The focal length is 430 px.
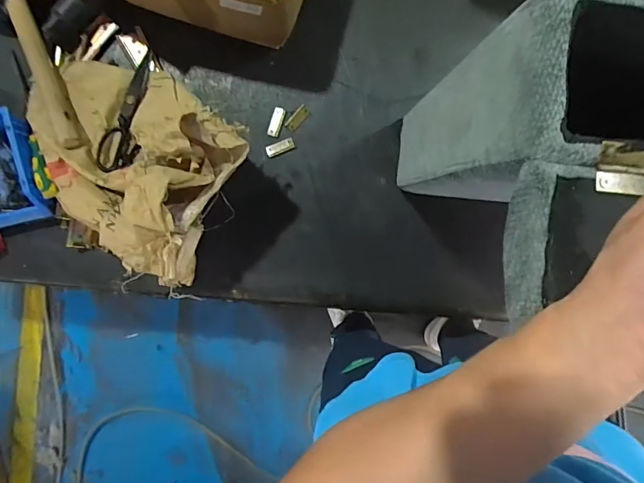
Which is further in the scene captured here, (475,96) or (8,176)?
(8,176)

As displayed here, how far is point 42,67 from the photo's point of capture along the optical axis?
64.5 centimetres

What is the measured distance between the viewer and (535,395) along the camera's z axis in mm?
224

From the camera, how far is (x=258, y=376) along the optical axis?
120.9 cm

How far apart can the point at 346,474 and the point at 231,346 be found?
98.3 centimetres

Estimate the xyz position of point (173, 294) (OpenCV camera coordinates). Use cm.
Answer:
(-26.0, 9.2, 75.6)

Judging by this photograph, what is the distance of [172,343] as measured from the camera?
3.820ft

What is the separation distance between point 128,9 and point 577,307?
0.788m

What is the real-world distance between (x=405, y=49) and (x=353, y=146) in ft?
0.623

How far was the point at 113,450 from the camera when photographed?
116.5 cm

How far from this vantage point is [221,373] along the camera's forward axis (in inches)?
46.77

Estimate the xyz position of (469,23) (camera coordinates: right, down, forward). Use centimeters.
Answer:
(25.8, -38.2, 75.4)

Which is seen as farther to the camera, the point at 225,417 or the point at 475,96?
the point at 225,417

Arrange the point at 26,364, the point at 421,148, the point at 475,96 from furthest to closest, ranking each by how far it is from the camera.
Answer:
1. the point at 26,364
2. the point at 421,148
3. the point at 475,96

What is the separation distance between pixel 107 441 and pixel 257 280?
0.763 m

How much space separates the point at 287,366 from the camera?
120.8 centimetres

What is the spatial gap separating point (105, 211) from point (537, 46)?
1.796 feet

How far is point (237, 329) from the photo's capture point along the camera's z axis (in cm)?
116.7

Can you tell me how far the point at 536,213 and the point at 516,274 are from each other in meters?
0.046

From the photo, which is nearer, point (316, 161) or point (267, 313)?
point (316, 161)

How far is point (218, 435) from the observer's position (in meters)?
1.187

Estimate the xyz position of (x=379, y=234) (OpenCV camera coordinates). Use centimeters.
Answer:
(10.5, -1.2, 78.9)

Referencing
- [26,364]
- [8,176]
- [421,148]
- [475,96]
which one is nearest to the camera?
[475,96]
